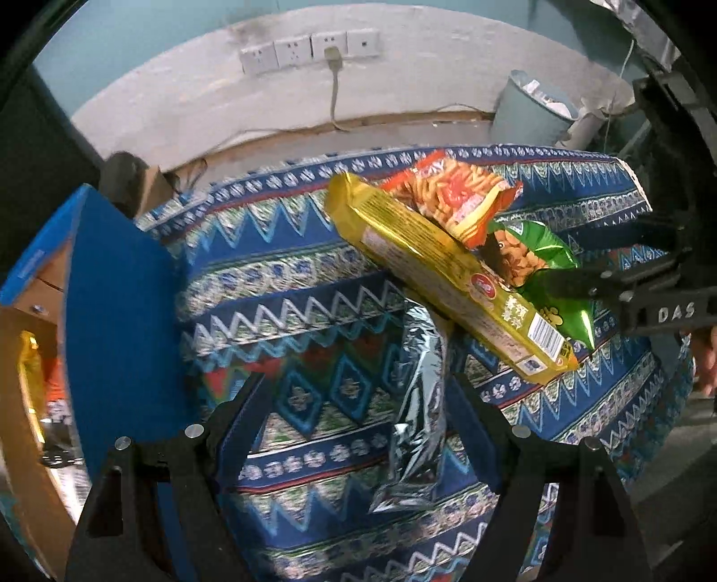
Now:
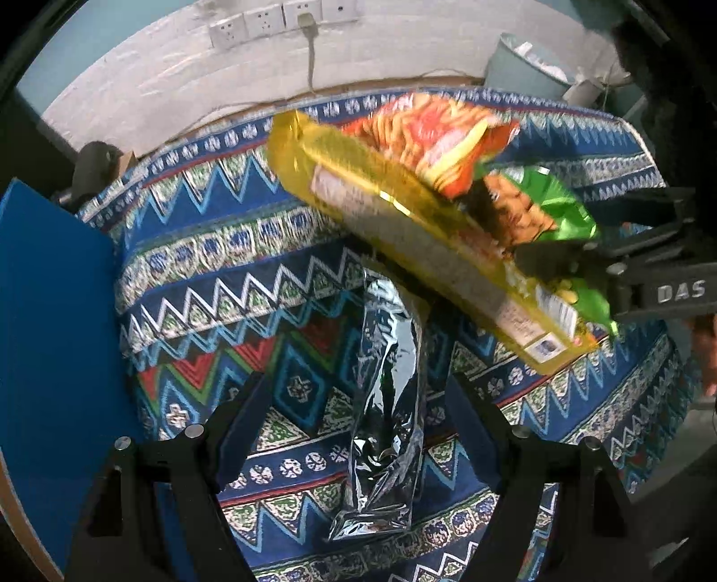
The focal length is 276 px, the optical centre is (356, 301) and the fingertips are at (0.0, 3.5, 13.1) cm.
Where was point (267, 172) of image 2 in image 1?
[323, 212]
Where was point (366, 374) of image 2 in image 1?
[405, 374]
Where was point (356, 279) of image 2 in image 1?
[396, 305]
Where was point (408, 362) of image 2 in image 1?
[436, 367]
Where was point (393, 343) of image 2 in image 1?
[426, 351]
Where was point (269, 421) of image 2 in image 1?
[324, 414]
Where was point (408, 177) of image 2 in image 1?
[438, 232]
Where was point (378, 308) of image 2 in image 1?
[415, 326]
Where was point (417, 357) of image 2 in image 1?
[443, 364]
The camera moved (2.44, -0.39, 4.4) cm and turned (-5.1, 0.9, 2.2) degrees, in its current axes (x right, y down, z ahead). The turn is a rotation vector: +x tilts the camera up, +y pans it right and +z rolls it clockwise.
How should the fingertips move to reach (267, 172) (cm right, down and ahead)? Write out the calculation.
Match in image 1: (323, 212)
Lens distortion: too large to triangulate
Depth ~ 15.3 cm
Right of the camera ~ -5.6 cm
Down from the camera ~ -8.1 cm
Offset = (right, down, depth) - fingertips = (-5.6, -8.1, 15.3) - (0.0, 3.5, 13.1) = (-5.6, -11.6, 2.2) cm
Between the fingers? no
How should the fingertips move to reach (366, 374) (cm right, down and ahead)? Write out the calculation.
Match in image 1: (405, 374)
Lens distortion: small
Without the rotation = (405, 374) rotated by (5.1, -0.9, -2.2) degrees = (402, 346)
Parallax in x = 402 - 366 = 36 px
Pixels from centre = 402 - 356 = 46 px
Depth = (focal length * move right - pixels from centre * move ahead) / parallax = (276 * 2.44 - 46 * 4.4) / 36 = (673.44 - 202.4) / 36 = 471.04 / 36 = 13.1 cm
Right of the camera = (x - centre x) * depth / focal length = (366 - 356) * 13.1 / 276 = 0.5 cm
Down from the camera = (y - centre y) * depth / focal length = (374 - 301) * 13.1 / 276 = 3.5 cm
Offset = (right, down, depth) - fingertips = (0.5, 3.5, 13.1) - (0.0, 3.5, 13.1) = (0.5, 0.0, 0.0) cm
Between the fingers? yes
